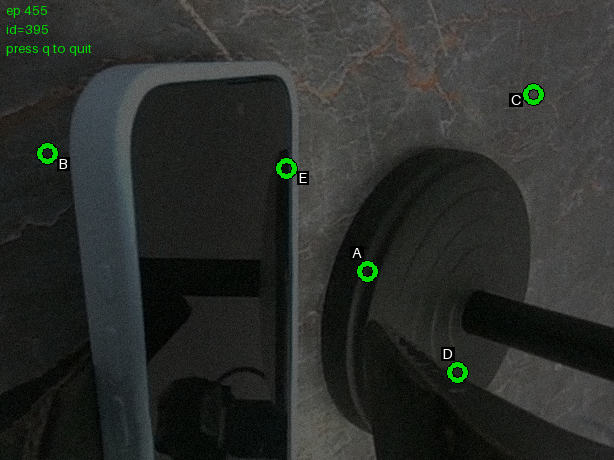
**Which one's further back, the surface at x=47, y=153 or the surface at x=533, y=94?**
The surface at x=533, y=94

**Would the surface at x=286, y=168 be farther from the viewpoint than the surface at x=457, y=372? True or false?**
False

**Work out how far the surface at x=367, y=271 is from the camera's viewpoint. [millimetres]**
Approx. 194 millimeters

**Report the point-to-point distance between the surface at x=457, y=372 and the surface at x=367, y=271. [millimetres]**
Approx. 66 millimeters

